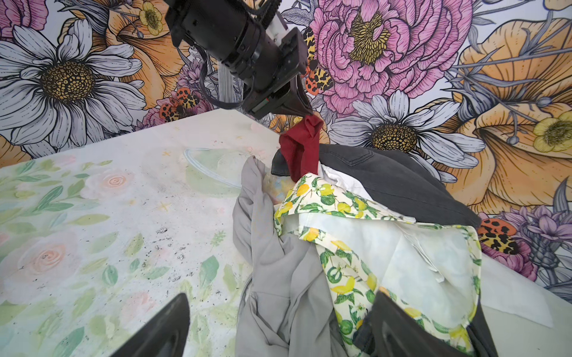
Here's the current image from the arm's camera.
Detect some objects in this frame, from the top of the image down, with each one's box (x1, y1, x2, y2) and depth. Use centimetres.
- gray cloth: [271, 144, 481, 228], 37.7 cm
- gray cloth: [233, 157, 347, 357], 27.8 cm
- white cloth: [318, 163, 373, 201], 31.8 cm
- lemon print fabric: [274, 173, 481, 357], 25.5 cm

